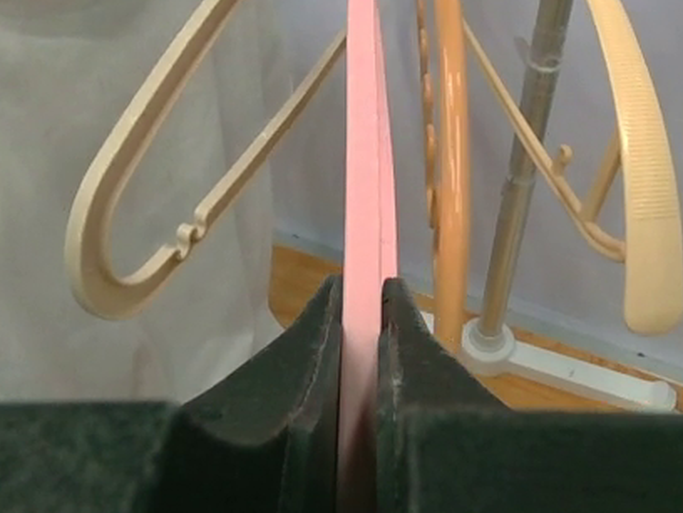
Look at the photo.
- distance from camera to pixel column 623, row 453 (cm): 3.2
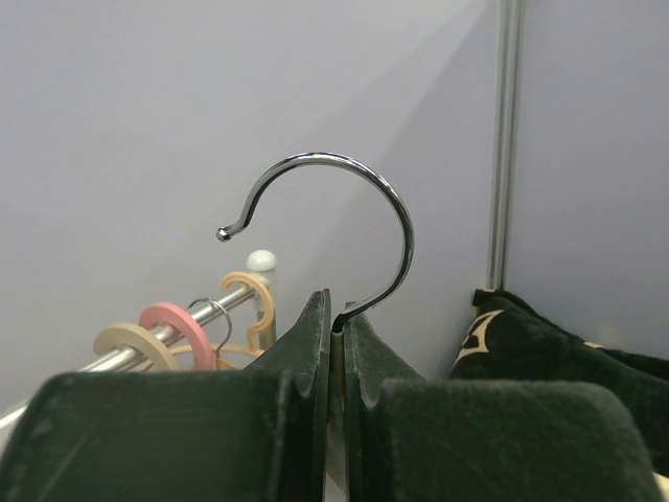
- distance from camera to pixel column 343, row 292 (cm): 69.9
